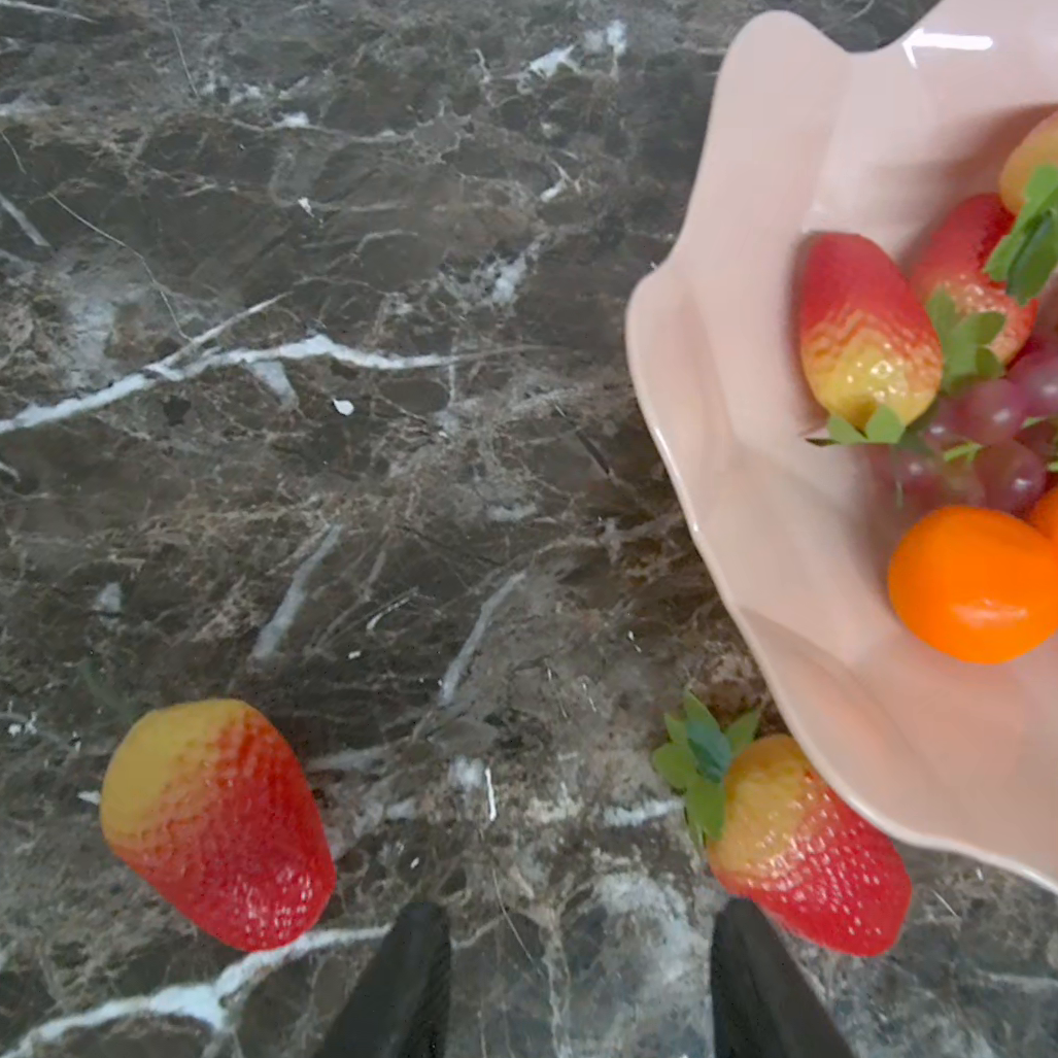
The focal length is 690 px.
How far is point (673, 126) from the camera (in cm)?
26.0
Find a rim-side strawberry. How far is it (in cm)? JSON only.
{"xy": [798, 850], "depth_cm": 16.6}
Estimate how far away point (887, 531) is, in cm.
21.3
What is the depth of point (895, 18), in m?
0.286
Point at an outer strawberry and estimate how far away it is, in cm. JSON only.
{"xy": [220, 823], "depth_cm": 15.8}
